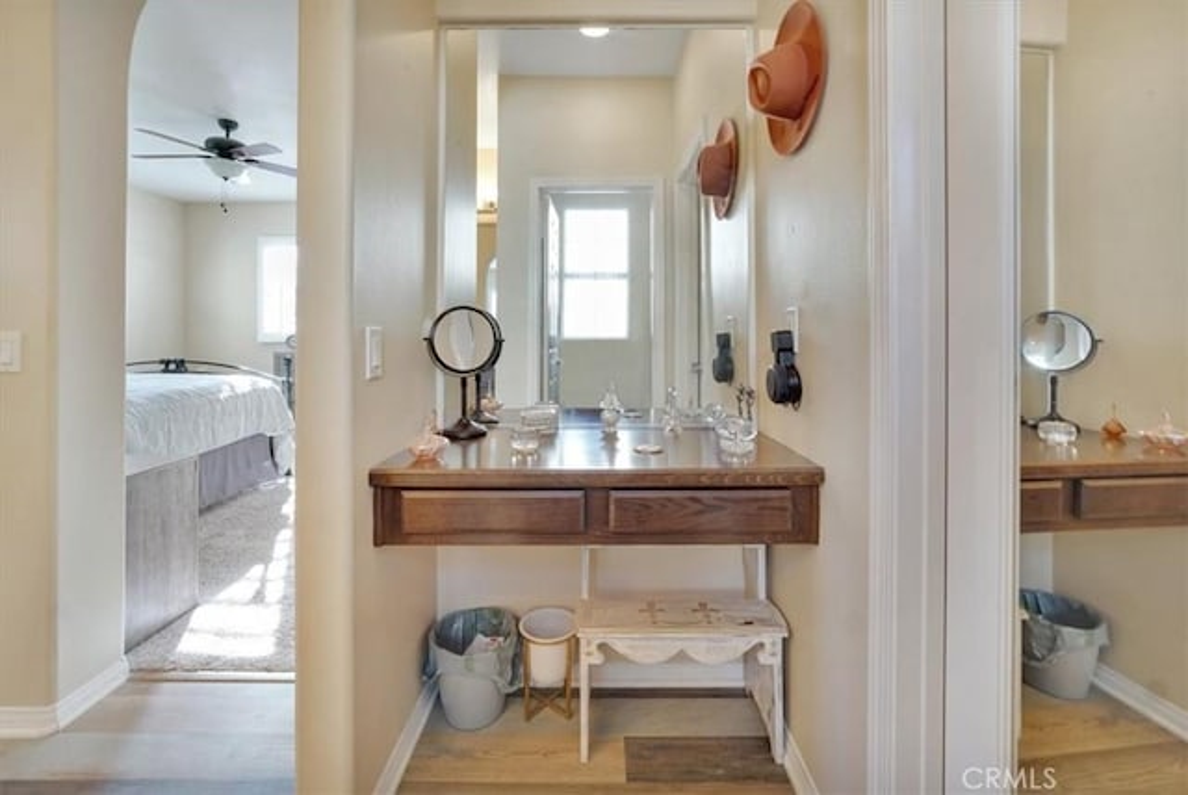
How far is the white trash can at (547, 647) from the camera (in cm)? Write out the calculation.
Opposite edges: (547, 606), (547, 688)
Real span ≈ 25.7 cm
Span in the image = 688 − 606 = 82 px
Focal length ≈ 600 px
Depth = focal length × real span ÷ span in the image = 600 × 25.7 ÷ 82 = 188.0 cm
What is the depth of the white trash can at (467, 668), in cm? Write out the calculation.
Opposite edges: (470, 607), (470, 731)
Real span ≈ 36.7 cm
Span in the image = 731 − 607 = 124 px
Depth = focal length × real span ÷ span in the image = 600 × 36.7 ÷ 124 = 177.6 cm
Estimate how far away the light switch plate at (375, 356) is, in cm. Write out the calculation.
Opposite edges: (374, 325), (374, 380)
Real span ≈ 12.8 cm
Span in the image = 380 − 325 = 55 px
Depth = focal length × real span ÷ span in the image = 600 × 12.8 ÷ 55 = 139.6 cm
